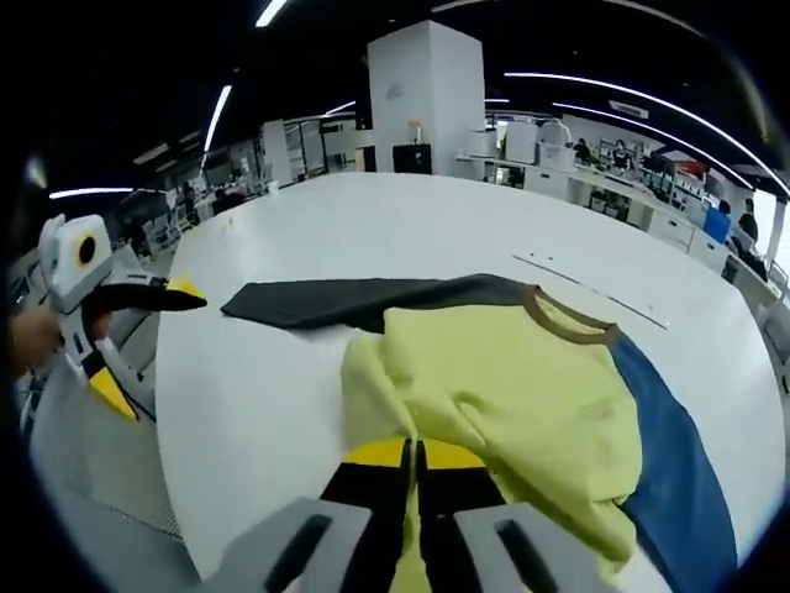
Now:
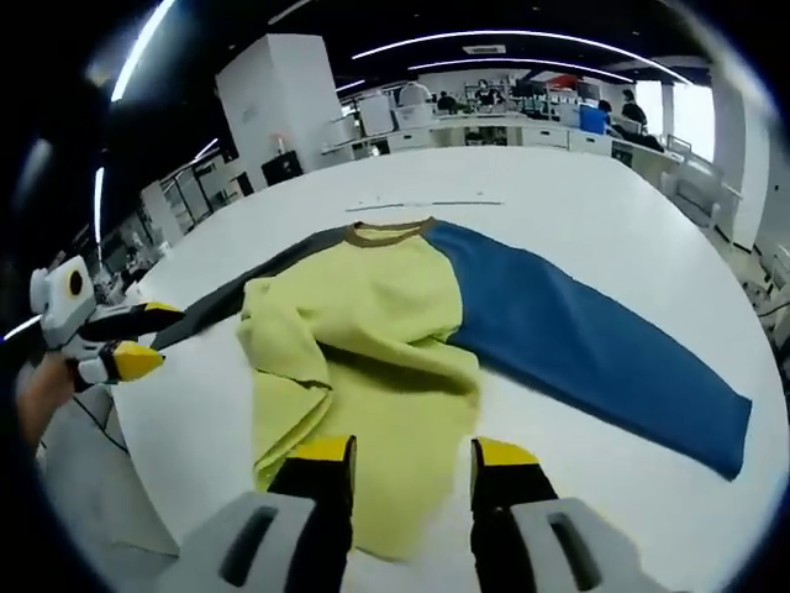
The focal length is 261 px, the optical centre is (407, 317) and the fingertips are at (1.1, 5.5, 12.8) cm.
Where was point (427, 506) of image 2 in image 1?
out of view
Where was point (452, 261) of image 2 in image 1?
[636, 401]
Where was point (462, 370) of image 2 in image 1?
[624, 543]
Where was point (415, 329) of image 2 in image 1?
[605, 489]
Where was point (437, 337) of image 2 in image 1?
[616, 502]
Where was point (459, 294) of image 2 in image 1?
[641, 452]
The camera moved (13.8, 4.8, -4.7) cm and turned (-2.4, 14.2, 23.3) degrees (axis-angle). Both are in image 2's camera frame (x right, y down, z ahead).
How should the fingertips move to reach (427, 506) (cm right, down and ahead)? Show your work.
In image 1: out of view, so can't triangulate
Depth by eye ≈ 11.9 cm
Right of the camera ≈ 1.1 cm
Down from the camera ≈ 10.7 cm
From the fingertips = (right, down, depth) - fingertips = (1.1, 10.7, 11.9) - (1.1, 5.5, 12.8) = (0.0, 5.2, -0.9) cm
Is that point where the fingertips would close? no
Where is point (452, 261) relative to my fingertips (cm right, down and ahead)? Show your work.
In image 1: (636, 401)
Lens distortion: too large to triangulate
Depth by eye ≈ 27.1 cm
Right of the camera ≈ 4.8 cm
Down from the camera ≈ -6.0 cm
From the fingertips = (right, down, depth) - fingertips = (4.8, -6.0, 27.1) - (1.1, 5.5, 12.8) = (3.7, -11.5, 14.3) cm
Is that point where the fingertips would close? no
